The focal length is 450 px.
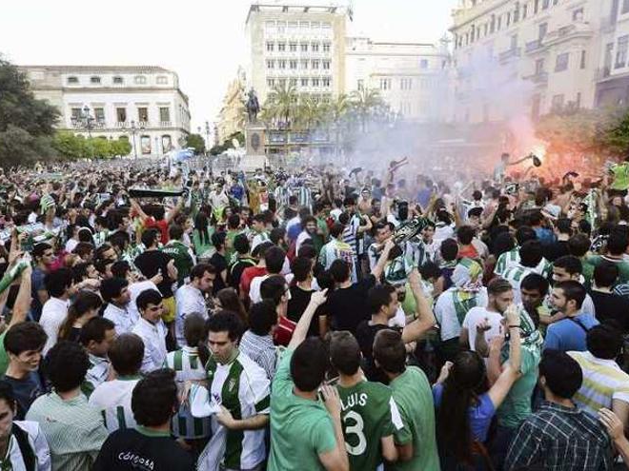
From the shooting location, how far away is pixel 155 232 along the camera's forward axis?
19.3ft

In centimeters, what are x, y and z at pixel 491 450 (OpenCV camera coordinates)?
(110, 135, 290)

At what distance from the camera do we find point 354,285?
14.1ft

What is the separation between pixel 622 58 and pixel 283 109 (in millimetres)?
35927

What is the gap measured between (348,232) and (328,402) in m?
4.73

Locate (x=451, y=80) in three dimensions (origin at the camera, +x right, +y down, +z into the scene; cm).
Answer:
(1215, -1390, 4122)

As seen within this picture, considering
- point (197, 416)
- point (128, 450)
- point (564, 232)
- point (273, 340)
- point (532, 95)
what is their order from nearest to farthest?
point (128, 450) → point (197, 416) → point (273, 340) → point (564, 232) → point (532, 95)

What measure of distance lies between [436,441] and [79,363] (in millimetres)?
2135

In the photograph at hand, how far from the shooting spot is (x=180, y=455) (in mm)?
2010

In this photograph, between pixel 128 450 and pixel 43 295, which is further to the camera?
pixel 43 295

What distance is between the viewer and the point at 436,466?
259 centimetres

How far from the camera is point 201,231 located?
10.7 m

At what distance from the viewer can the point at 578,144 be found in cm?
2448

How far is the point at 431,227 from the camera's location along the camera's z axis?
682 centimetres

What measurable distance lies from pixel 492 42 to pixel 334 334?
49.4 m

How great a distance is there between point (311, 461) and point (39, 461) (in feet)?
4.38

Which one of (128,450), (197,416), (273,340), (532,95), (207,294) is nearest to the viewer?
(128,450)

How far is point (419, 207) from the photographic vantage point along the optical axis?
9.83 meters

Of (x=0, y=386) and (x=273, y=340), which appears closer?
(x=0, y=386)

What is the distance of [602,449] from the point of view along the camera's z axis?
2369 millimetres

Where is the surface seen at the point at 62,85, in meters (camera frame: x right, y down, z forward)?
(-41.16, -24.56, 71.33)

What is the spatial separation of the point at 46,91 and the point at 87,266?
79140 mm

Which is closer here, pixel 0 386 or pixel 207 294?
pixel 0 386
